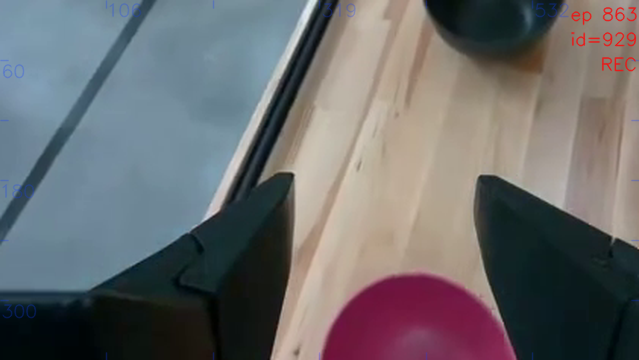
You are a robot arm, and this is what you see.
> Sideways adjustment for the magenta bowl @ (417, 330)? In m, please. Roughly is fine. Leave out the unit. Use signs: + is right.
0.05
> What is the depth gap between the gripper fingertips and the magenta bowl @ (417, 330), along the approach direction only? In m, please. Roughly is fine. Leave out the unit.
0.23
